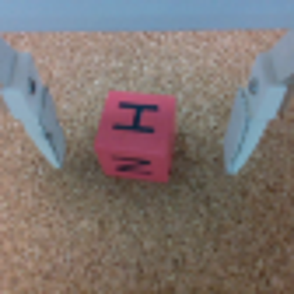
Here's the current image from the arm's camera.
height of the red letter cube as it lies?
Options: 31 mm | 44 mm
44 mm
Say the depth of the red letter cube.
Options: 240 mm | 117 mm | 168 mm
168 mm
